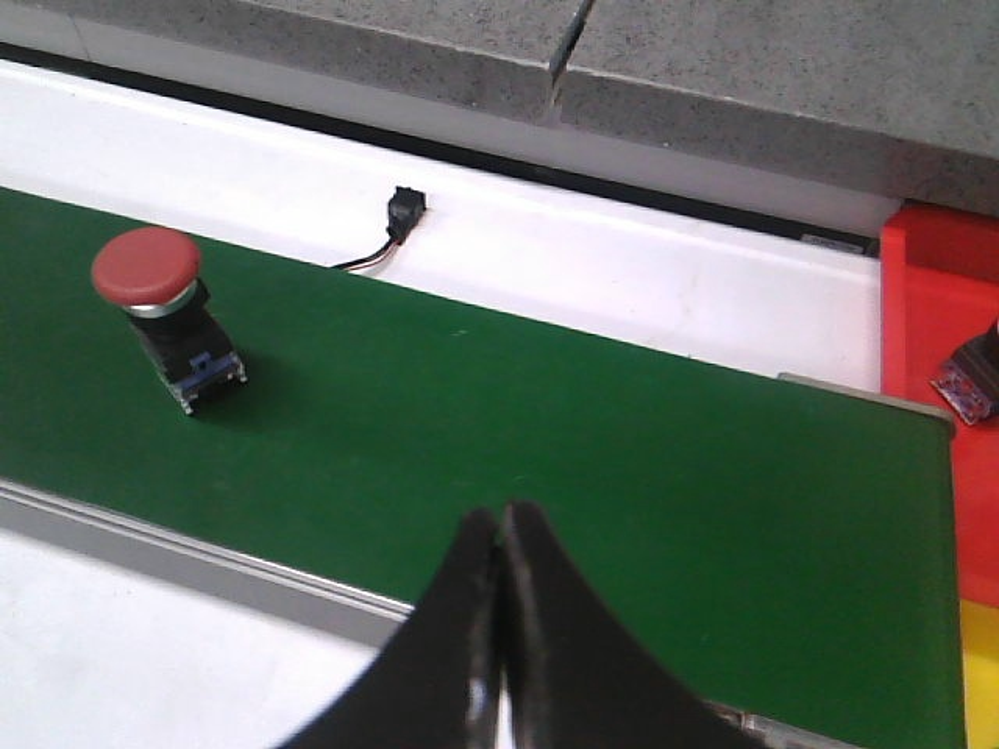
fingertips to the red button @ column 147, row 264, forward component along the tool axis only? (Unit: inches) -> 6.6
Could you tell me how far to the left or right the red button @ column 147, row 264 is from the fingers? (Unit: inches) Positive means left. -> 5.0
